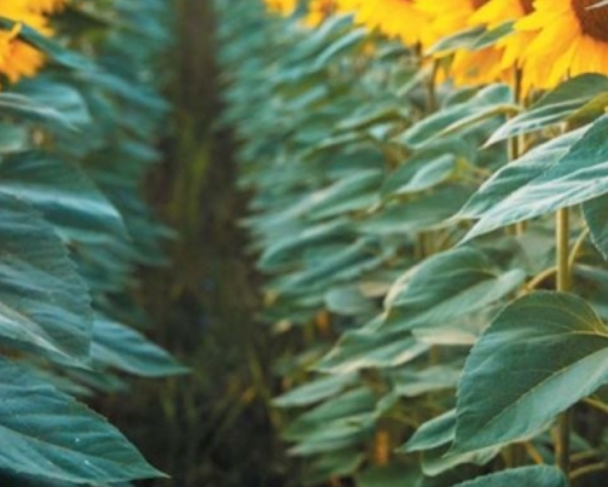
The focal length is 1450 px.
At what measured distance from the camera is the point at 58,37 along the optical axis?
175 inches

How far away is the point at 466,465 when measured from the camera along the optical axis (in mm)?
3205

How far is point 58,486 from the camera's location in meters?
2.13

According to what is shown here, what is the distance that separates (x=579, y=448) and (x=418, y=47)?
1346 millimetres

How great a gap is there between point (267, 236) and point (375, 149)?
46.2 inches

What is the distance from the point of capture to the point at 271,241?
5.17 m

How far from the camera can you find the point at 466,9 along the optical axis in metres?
3.02

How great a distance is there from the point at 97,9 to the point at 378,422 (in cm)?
296

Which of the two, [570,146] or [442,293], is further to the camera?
[442,293]

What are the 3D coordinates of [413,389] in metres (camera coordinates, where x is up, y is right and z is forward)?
(-0.28, 0.21, 2.82)

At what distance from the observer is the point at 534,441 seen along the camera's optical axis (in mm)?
2842

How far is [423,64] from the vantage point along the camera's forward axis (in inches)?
146

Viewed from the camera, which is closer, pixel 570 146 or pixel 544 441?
pixel 570 146

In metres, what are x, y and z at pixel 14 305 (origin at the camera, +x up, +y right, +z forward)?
(-0.07, -0.35, 1.74)

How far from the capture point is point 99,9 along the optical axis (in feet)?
19.9

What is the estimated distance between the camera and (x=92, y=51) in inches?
256

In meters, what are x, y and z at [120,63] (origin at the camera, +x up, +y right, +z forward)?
(0.89, -0.91, 7.14)

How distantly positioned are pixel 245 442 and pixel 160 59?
640cm

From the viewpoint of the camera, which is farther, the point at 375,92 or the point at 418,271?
the point at 375,92

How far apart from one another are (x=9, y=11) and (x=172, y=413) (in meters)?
2.15

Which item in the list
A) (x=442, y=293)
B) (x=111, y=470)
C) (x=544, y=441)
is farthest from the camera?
(x=544, y=441)

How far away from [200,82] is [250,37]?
1470mm

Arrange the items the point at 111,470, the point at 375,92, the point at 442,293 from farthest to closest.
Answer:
the point at 375,92 > the point at 442,293 > the point at 111,470
